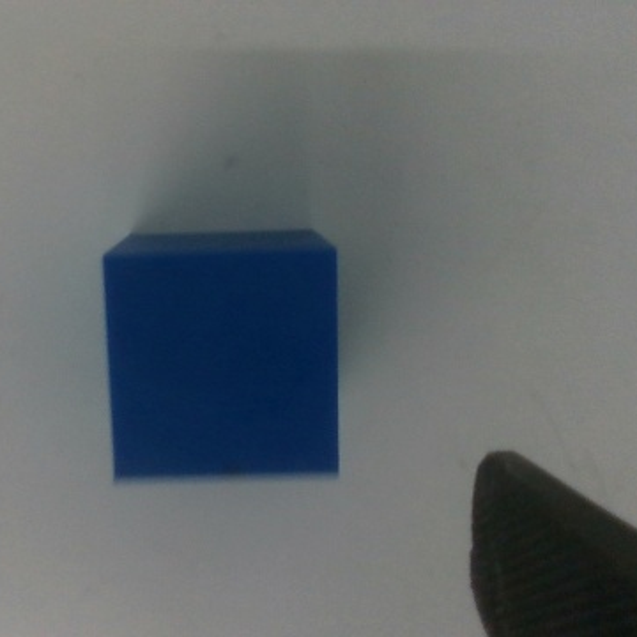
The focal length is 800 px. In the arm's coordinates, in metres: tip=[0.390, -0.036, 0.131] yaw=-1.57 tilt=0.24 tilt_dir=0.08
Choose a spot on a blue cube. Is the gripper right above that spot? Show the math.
Blue cube: at (223, 354)
Where the gripper would land: (239, 420)
Offset right in the image ~ -0.002 m
Offset up in the image ~ 0.014 m
Image right, in the arm's axes = (cos(yaw), sin(yaw)) = (cos(-1.57), sin(-1.57)) = (0.001, -1.000)
Image up, in the arm's axes = (-sin(yaw), cos(yaw)) = (1.000, 0.001)
Move = offset right * image right + offset up * image up = -0.002 * (0.001, -1.000) + 0.014 * (1.000, 0.001) = (0.014, 0.002) m
Target = tip + move = (0.390, -0.036) + (0.014, 0.002) = (0.404, -0.034) m
Length of the move = sqrt(0.014**2 + 0.002**2) = 0.014 m
Lined up (within 0.02 m)? 0.014 < 0.02, so yes
